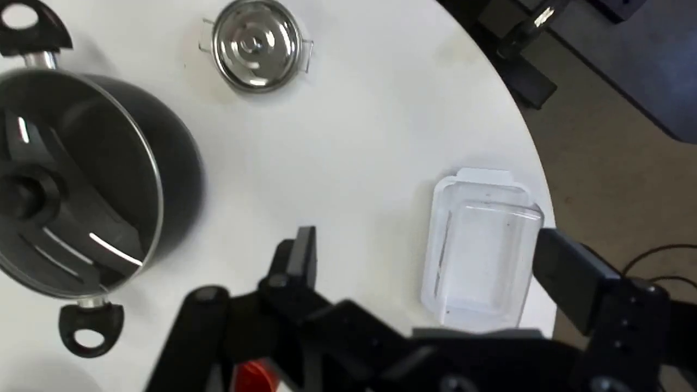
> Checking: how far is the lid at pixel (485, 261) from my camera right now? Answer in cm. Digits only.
46.3
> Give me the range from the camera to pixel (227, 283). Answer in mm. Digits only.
542
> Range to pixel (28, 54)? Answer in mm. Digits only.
411
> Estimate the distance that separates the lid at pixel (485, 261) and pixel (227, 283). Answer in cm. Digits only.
33.4
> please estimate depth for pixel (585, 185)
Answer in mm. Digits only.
1121
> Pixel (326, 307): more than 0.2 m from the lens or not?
nope
